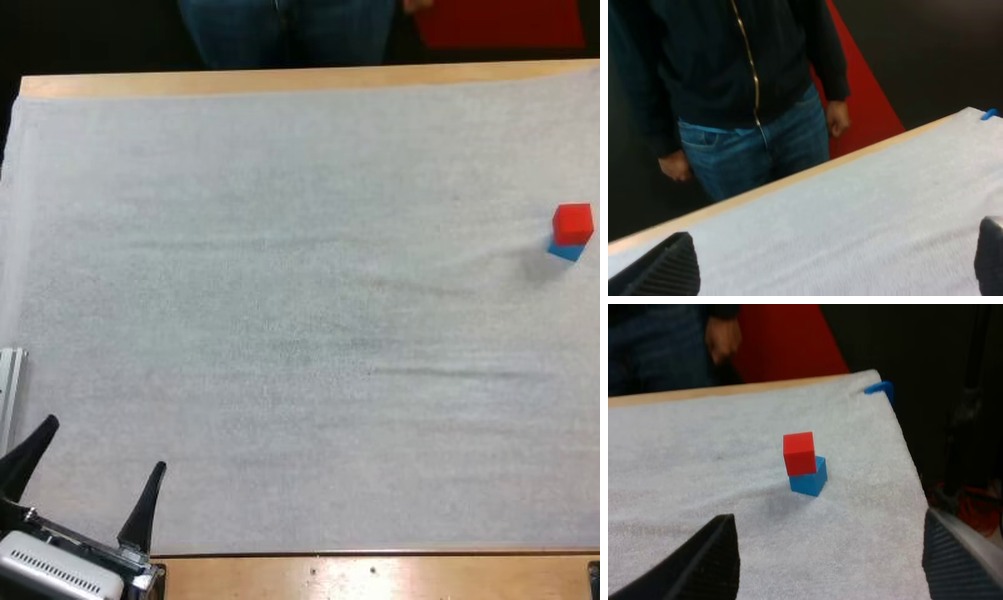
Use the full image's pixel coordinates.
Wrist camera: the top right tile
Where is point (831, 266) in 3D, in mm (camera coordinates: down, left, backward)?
(173, -27, -581)

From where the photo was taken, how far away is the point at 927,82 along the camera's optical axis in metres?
1.342

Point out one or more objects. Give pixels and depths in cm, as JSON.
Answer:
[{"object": "person", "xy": [749, 93], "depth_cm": 83.4}]

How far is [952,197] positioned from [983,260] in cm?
61.8

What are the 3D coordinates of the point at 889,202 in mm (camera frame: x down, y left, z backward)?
(87, -141, -693)

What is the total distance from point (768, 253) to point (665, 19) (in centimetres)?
47.9

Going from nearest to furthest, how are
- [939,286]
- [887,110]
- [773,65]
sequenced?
[939,286]
[773,65]
[887,110]

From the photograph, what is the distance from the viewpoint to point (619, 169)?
1188mm

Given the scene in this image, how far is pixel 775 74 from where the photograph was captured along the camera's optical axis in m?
0.843

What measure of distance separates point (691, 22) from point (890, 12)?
708 millimetres

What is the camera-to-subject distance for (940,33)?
1.288m

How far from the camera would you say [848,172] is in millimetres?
815

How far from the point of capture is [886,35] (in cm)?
123.1

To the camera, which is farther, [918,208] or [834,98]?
[834,98]

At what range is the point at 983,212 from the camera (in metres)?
0.618

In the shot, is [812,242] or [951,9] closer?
[812,242]

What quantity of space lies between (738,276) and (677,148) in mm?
462

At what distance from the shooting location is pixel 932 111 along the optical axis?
4.582 ft
